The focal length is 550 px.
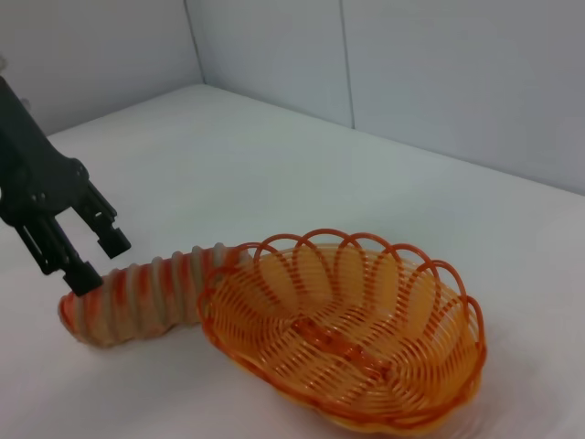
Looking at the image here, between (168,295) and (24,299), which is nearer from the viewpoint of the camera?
(168,295)

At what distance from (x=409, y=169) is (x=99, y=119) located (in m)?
0.55

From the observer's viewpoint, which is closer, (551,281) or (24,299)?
(551,281)

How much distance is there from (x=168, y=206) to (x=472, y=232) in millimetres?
314

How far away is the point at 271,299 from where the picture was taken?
1.309 ft

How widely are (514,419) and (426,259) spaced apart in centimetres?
10.1

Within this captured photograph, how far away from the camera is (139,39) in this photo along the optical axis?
0.90 m

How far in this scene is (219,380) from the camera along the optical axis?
0.37 meters

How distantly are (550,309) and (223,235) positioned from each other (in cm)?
28.7

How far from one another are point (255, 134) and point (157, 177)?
145 millimetres

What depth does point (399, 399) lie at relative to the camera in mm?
311

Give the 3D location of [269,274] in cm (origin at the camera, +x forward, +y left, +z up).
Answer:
(40.1, 2.1, -3.9)

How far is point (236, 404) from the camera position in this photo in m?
0.35

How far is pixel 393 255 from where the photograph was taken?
0.37 metres

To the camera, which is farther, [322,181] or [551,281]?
[322,181]

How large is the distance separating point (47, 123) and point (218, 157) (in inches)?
13.68

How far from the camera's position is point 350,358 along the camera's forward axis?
0.34 meters

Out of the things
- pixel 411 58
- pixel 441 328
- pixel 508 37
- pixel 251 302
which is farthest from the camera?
pixel 411 58

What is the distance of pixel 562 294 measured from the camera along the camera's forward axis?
0.38 meters

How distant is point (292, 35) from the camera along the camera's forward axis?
0.71 metres

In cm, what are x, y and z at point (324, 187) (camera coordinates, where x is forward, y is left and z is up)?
(57.3, -2.7, 3.4)

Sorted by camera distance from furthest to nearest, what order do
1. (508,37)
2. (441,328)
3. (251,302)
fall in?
(508,37) > (251,302) > (441,328)

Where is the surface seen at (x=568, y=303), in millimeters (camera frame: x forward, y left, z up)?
(374, -180, -55)
